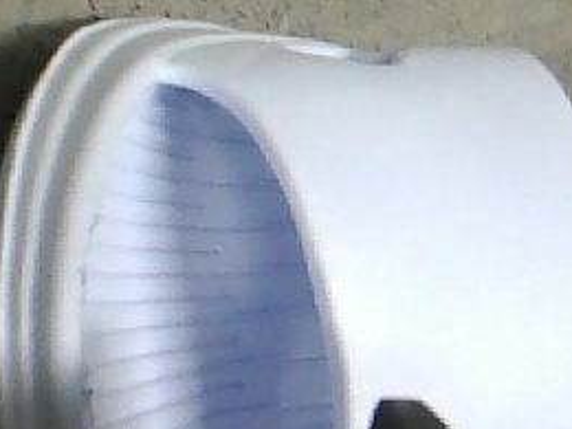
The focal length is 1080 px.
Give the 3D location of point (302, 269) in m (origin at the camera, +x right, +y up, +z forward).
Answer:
(0.002, -0.008, 0.169)

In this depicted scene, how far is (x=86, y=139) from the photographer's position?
0.150 m

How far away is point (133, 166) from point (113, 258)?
0.052 feet

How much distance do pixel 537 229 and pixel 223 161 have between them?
0.199 ft

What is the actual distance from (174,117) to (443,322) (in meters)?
0.054

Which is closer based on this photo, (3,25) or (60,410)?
(60,410)

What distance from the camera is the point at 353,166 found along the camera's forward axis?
0.566 ft

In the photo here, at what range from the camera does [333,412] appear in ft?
0.533

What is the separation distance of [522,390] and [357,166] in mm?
50

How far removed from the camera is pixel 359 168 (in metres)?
0.173

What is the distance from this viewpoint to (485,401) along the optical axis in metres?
0.184

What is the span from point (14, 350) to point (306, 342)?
0.052m

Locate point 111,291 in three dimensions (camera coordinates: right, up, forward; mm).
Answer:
(-25, -11, 155)

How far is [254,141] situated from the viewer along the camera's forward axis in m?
0.175

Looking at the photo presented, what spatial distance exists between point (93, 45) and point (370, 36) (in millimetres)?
122

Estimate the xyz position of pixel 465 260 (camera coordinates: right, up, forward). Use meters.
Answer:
(0.029, -0.008, 0.185)

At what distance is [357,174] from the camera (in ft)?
0.566

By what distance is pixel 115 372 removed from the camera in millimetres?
152

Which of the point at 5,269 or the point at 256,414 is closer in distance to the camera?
the point at 5,269

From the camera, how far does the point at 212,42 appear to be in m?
0.184
